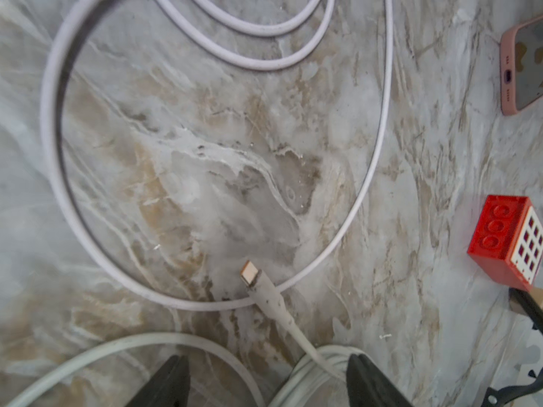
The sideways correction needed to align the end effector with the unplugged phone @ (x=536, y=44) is 26.4 cm to the right.
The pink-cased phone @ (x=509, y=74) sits 32.6 cm from the gripper's fingertips.
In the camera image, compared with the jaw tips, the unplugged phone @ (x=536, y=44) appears higher.
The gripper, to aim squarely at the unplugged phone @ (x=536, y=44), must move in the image up.
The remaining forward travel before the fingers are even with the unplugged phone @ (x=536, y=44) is 24.0 cm.
